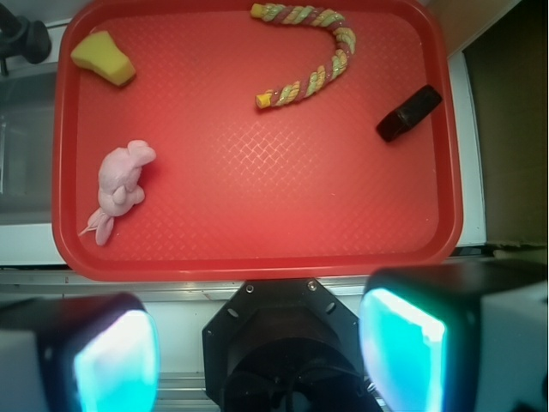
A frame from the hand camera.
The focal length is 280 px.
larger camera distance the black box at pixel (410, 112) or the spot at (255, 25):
spot at (255, 25)
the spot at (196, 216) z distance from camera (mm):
278
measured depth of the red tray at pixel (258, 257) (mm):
277
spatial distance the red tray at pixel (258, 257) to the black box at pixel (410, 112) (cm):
19.6
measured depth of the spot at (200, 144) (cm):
28.2
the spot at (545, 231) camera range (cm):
22.3
